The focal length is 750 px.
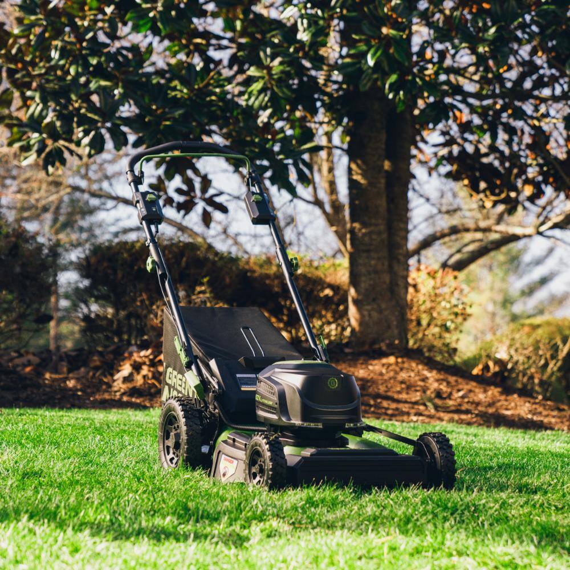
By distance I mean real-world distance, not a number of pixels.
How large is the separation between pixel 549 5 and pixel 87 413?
595 centimetres

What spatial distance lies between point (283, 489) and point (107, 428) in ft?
9.02

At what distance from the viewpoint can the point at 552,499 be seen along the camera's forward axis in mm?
3910

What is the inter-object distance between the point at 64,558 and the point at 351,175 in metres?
7.71

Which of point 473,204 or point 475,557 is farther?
point 473,204

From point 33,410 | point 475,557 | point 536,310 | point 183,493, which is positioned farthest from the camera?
point 536,310

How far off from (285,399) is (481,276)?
3552 centimetres

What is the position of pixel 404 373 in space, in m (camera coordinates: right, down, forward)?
(1.45, 1.07, 9.02)

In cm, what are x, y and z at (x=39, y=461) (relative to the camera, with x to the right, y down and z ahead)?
(-143, 103, 434)

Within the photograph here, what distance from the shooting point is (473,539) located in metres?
3.02

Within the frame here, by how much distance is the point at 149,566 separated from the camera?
2568mm

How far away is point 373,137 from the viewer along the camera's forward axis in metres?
9.72

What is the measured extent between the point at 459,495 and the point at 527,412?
5.30 metres

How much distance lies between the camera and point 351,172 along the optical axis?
384 inches

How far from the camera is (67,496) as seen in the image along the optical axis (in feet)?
11.2

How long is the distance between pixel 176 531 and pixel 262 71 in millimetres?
5741

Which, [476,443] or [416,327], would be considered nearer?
[476,443]

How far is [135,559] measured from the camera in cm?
262

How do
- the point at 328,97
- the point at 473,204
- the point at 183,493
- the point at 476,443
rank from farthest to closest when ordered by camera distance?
the point at 473,204, the point at 328,97, the point at 476,443, the point at 183,493

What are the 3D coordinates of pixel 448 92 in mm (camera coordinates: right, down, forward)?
(1811, -2134, 8266)

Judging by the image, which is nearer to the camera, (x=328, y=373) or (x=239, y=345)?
(x=328, y=373)

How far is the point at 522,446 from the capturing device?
20.3 ft

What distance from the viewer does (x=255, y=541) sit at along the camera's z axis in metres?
2.90
